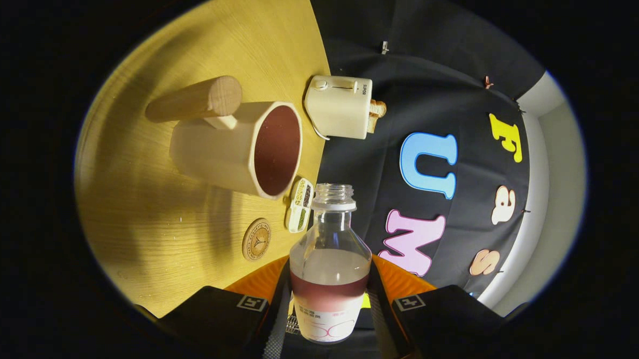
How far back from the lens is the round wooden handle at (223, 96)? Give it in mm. Roughly 52 millimeters from the viewpoint.
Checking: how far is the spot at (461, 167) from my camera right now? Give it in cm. Close to 62.9 centimeters.
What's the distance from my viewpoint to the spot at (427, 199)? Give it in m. Approximately 0.649 meters.
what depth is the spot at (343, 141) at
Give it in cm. Its depth is about 73.3 centimeters.
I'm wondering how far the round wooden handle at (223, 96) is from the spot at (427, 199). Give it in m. 0.789 meters
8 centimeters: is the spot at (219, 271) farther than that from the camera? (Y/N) Y.
